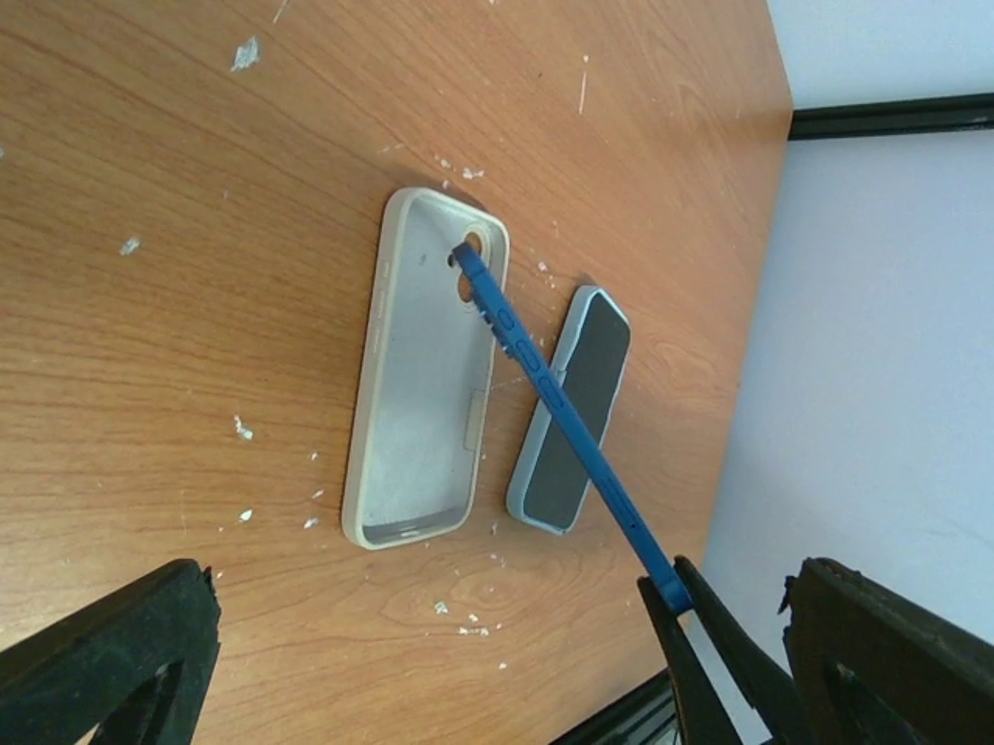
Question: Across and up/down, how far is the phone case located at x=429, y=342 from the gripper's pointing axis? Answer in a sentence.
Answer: The in-plane displacement from the gripper axis to the phone case located at x=429, y=342 amounts to 3.2cm to the left and 3.0cm down.

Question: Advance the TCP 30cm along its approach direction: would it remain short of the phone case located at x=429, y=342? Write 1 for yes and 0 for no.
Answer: 0

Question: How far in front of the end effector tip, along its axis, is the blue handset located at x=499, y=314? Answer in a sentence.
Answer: The along-axis distance from the fingertips to the blue handset located at x=499, y=314 works out to 12.3cm.

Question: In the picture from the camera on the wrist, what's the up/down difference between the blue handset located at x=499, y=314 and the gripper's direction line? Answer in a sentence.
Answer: In the tool frame, the up-or-down offset from the tool line to the blue handset located at x=499, y=314 is 0.4cm up.

